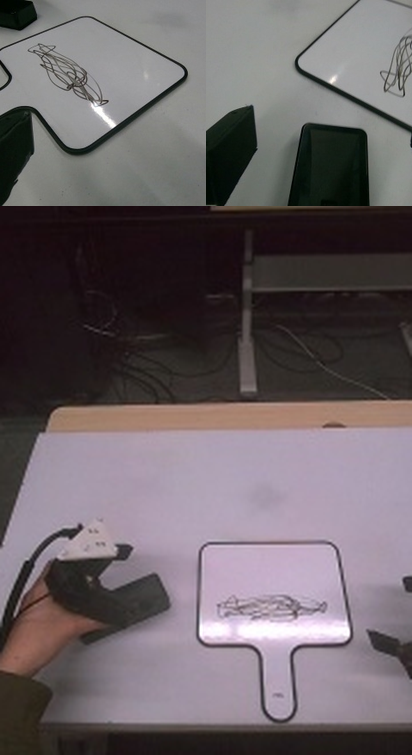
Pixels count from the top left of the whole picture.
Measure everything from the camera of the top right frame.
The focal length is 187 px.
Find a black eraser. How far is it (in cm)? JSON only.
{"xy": [330, 165], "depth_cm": 12.7}
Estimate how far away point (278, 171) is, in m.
0.15
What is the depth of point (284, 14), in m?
0.27
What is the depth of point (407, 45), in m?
0.23
